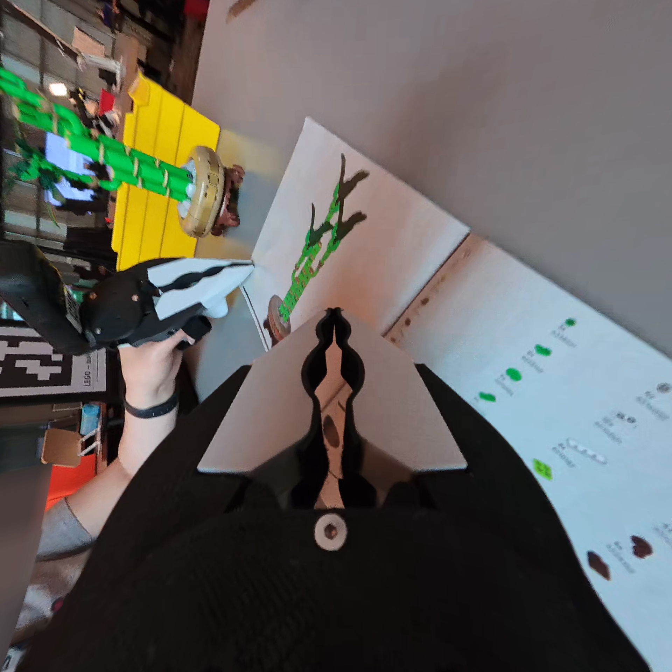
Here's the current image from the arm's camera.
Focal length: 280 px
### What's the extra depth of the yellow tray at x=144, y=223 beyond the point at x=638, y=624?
33.2cm

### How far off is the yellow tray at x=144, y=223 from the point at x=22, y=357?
55.3cm

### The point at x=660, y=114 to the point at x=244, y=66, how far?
45.1cm

